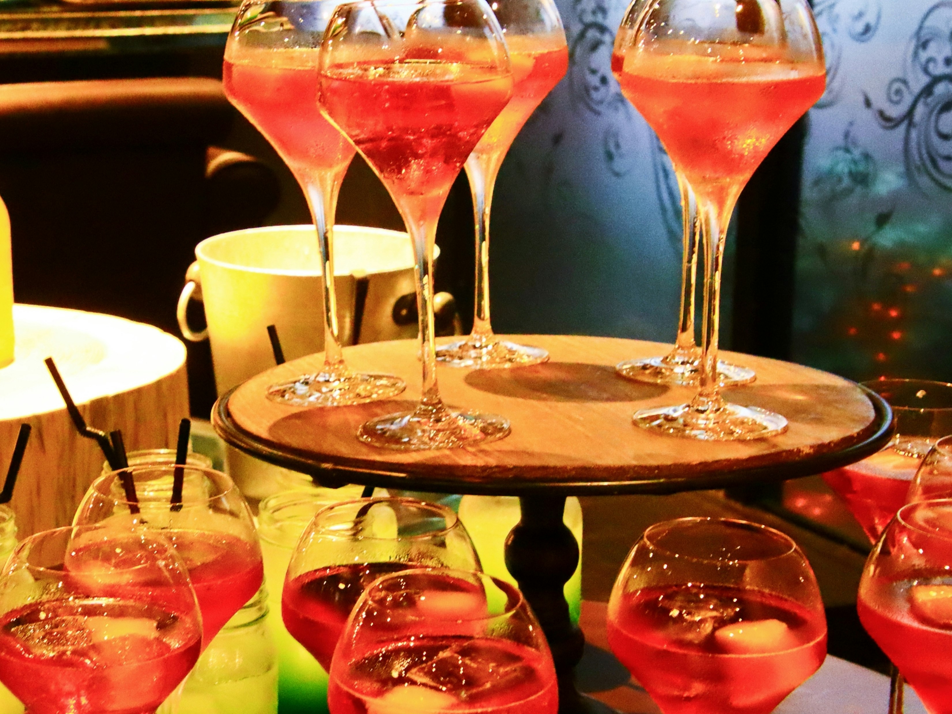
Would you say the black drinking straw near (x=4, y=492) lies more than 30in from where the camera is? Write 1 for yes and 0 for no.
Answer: 1
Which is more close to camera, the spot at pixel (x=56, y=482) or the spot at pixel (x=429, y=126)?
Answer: the spot at pixel (x=429, y=126)
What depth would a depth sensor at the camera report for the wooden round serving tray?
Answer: around 41.8in
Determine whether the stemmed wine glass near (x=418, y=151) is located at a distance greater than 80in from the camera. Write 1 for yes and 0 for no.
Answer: 0
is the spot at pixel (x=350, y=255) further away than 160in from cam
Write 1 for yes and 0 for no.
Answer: 0
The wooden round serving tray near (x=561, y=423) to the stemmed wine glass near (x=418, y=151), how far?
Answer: around 6.2in
